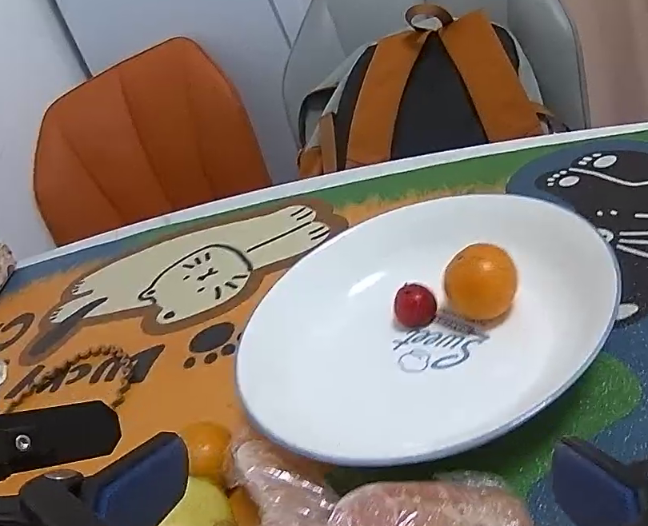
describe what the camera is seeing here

A white oval dish holding a small red fruit and an orange one sits on a table with a colorful cartoon animal print, with more items near the gripper and chairs and a backpack behind.

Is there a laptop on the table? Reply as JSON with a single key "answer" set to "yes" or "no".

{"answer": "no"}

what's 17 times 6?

It's 102

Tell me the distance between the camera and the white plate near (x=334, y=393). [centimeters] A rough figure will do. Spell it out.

Thirty-two centimetres

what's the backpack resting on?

a grey chair

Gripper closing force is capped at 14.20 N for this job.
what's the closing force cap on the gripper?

The gripper closing force is capped at 14.20 N.

